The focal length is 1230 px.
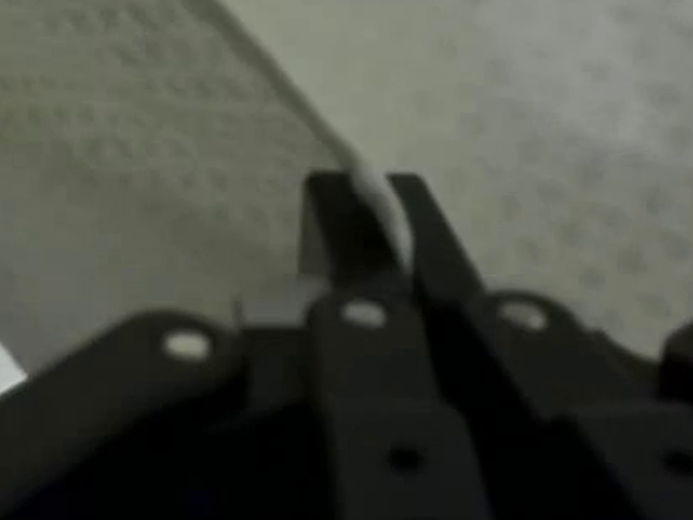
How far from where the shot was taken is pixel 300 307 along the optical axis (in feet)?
0.462

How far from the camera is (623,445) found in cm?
10.5

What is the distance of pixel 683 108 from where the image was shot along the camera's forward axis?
183mm

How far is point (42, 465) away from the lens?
0.328 feet

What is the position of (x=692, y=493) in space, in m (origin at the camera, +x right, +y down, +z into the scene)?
(0.025, 0.017, 0.100)

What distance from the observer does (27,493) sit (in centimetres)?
9.6

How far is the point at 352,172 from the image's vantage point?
16.6 centimetres

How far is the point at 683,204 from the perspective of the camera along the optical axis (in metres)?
0.182

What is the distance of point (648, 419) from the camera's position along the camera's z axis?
10.9 cm

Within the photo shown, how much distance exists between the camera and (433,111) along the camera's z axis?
184 millimetres

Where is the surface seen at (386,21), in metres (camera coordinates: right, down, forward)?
(0.006, -0.036, 0.187)
